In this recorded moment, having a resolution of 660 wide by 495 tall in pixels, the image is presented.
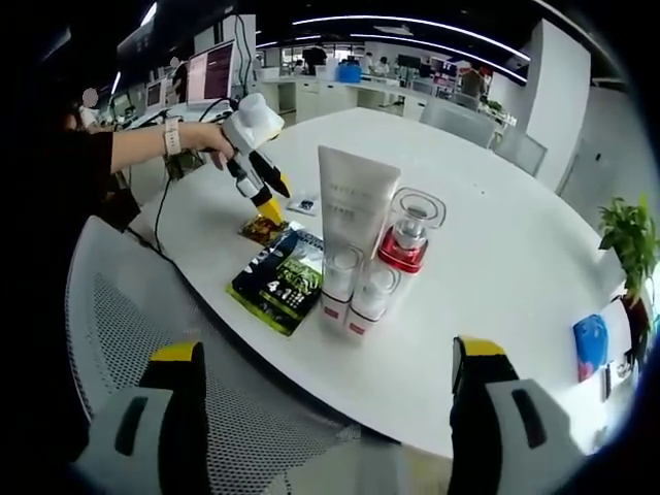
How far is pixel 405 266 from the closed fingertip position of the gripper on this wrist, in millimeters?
64

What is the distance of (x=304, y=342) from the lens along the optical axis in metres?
0.226

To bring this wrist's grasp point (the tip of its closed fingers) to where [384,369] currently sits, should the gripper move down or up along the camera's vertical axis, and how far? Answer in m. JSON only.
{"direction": "down", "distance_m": 0.079}

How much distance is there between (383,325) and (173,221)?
1.405ft

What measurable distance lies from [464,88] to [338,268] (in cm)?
423.0

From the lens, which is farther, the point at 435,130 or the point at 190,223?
the point at 435,130

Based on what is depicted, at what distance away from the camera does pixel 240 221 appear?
362mm

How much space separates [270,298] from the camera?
10.23 inches

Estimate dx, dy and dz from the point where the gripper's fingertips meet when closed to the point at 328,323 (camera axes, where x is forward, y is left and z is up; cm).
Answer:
(11.5, 1.1, -3.4)

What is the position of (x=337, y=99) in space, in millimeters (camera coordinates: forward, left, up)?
(2286, -120, 1859)

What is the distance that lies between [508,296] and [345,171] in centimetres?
33.6

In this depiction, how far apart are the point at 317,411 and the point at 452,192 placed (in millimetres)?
513

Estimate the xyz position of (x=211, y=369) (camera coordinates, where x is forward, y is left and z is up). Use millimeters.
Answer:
(203, 139, -147)

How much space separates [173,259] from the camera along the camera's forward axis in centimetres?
29.8

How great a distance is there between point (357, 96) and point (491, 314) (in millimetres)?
3026

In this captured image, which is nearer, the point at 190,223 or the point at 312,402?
the point at 312,402

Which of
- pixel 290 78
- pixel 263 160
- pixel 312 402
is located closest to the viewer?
pixel 312 402

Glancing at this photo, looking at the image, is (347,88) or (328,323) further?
(347,88)

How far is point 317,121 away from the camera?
0.788 metres

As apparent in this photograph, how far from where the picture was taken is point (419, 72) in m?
3.042

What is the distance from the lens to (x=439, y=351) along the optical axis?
0.214 metres

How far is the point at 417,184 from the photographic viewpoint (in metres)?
0.463

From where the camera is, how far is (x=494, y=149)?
1.282 metres

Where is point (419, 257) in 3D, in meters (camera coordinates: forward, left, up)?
(0.150, -0.067, -0.008)

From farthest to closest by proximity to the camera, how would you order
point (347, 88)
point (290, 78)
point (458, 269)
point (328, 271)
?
point (290, 78), point (347, 88), point (458, 269), point (328, 271)

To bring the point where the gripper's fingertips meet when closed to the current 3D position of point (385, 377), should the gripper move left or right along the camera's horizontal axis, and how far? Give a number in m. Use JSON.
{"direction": "right", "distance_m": 0.050}

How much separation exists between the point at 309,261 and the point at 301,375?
15.4 cm
